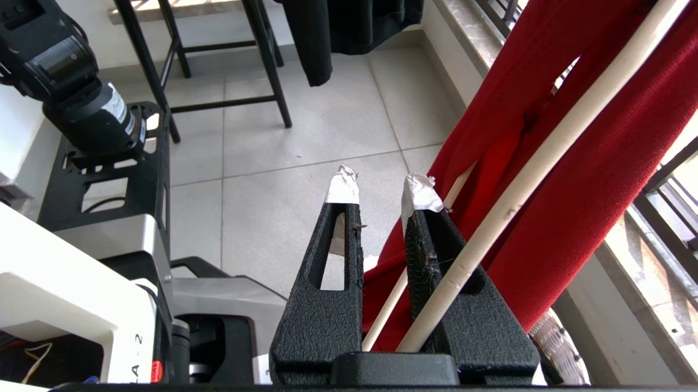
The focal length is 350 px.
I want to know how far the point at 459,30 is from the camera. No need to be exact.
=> Looks like 1186 millimetres.
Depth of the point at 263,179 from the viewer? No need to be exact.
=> The depth is 1194 millimetres.
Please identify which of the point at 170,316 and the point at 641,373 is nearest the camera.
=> The point at 170,316.
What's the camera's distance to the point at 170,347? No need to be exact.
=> Its depth is about 393 millimetres.
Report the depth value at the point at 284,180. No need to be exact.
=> The camera is 1187 millimetres from the point at 284,180.
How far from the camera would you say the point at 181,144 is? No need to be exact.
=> 1307 millimetres, roughly.
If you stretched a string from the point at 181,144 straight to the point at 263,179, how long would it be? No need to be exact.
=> Close to 380 millimetres.
